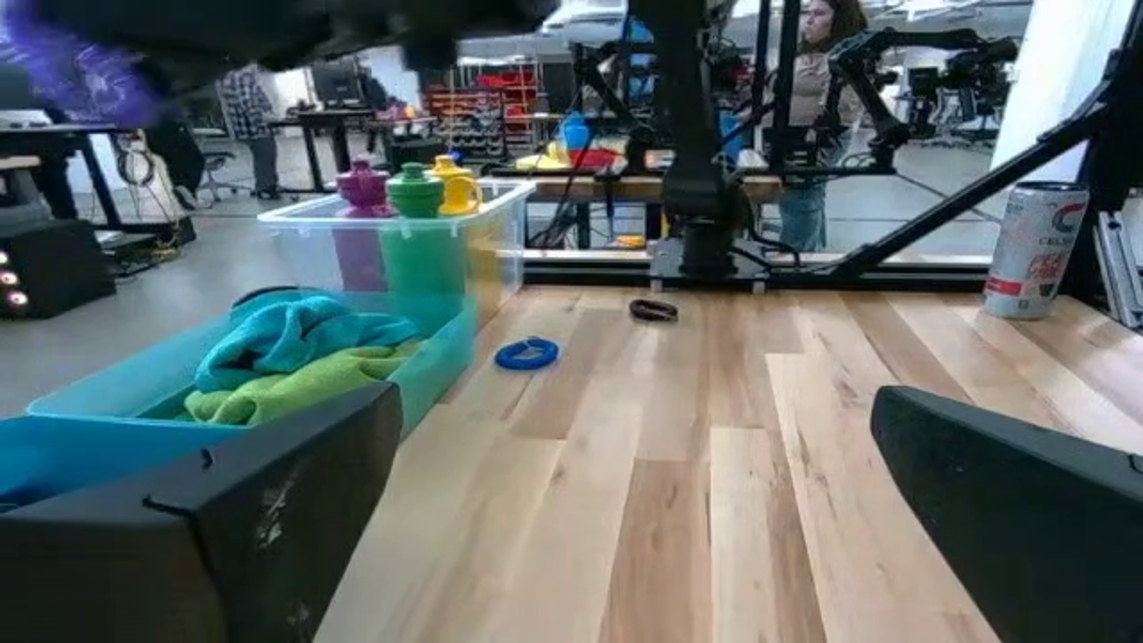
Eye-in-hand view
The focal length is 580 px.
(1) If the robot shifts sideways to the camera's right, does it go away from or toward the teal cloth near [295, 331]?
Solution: away from
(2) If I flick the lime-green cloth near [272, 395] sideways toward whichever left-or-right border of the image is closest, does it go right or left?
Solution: left
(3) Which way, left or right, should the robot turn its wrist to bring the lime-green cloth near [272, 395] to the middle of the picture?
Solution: left
